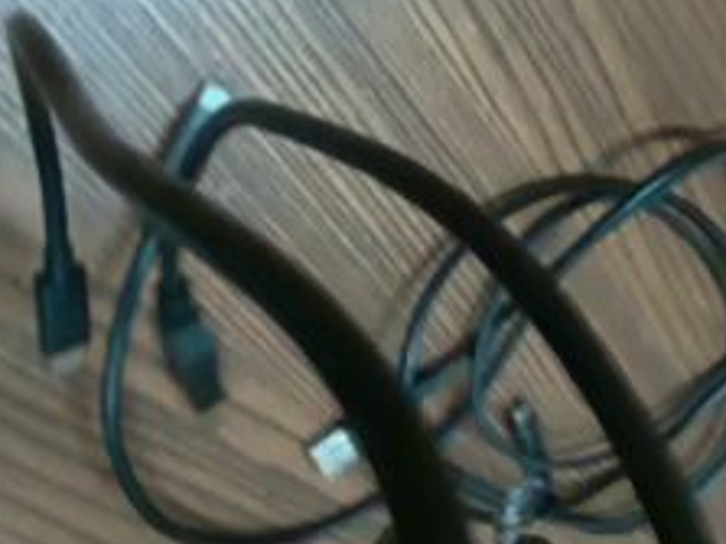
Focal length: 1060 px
The spot at pixel x=486, y=418 is farther from the camera than the spot at pixel x=405, y=92 by 5.7 centimetres.
The range from the camera to the spot at pixel x=480, y=180 is 34.4 centimetres.
The estimated distance from the spot at pixel x=66, y=473 to the spot at pixel x=216, y=337 is 5.5 centimetres.
